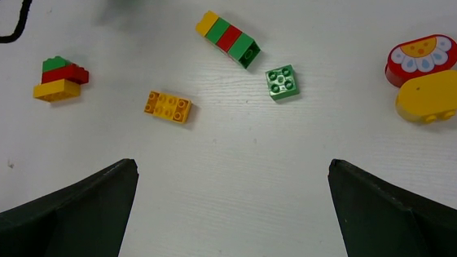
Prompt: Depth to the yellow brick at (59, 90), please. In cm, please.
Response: I'd estimate 47.5 centimetres.

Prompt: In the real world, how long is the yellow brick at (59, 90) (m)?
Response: Approximately 0.071 metres.

